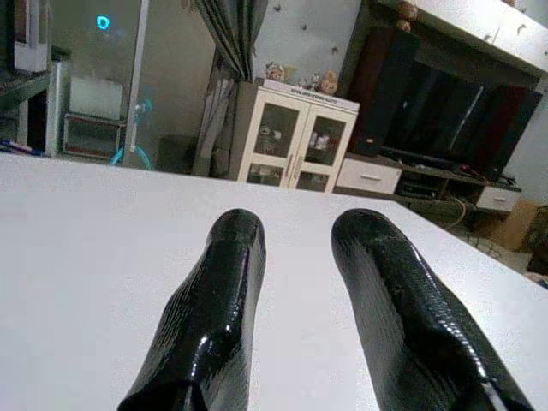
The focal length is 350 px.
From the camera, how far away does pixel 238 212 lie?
0.101 metres

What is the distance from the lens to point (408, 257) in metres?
0.074

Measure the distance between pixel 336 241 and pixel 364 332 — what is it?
28 millimetres

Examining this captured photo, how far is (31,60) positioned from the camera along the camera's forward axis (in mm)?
1267

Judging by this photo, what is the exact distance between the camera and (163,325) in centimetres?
6.4

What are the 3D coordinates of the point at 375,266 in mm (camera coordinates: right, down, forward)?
(22, 14, 74)

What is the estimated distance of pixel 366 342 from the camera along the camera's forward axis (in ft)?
0.273

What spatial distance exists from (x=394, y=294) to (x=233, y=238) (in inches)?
1.49

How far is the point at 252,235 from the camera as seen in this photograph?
0.289ft

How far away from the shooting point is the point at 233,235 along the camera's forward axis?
8.5 cm

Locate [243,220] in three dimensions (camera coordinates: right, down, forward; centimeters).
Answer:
(-0.8, 0.5, 9.5)

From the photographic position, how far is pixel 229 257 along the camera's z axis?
74 millimetres

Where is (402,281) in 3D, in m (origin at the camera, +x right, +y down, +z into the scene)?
(0.025, 0.015, 0.067)

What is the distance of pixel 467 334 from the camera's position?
60 millimetres
